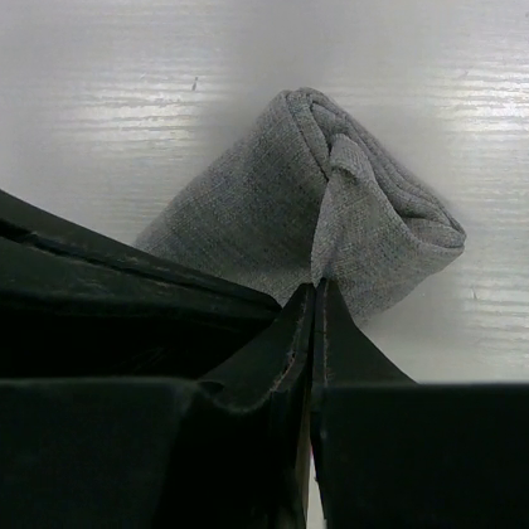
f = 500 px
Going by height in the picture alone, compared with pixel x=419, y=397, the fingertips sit higher.
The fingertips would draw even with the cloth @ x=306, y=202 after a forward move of 0.031 metres.
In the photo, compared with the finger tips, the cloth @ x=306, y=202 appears higher.
